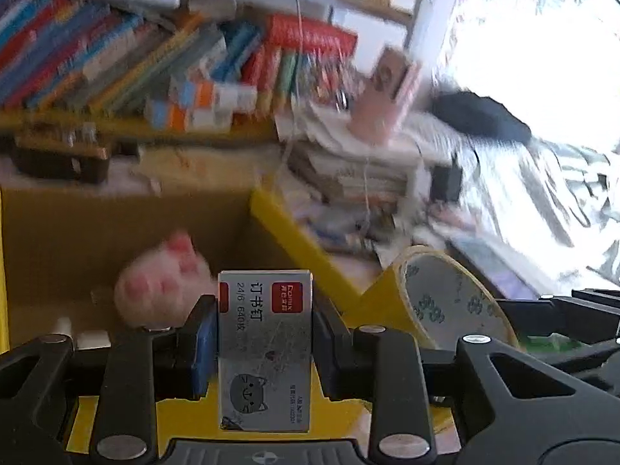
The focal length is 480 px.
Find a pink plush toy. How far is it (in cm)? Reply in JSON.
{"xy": [158, 284], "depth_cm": 36.5}
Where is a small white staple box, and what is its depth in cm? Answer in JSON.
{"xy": [266, 348], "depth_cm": 12.9}
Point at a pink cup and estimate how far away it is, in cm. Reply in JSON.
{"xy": [385, 101], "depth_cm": 76.2}
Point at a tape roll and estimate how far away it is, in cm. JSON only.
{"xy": [446, 300], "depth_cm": 23.5}
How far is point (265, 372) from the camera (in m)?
0.129
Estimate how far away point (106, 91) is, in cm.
75.1
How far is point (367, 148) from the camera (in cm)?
76.3
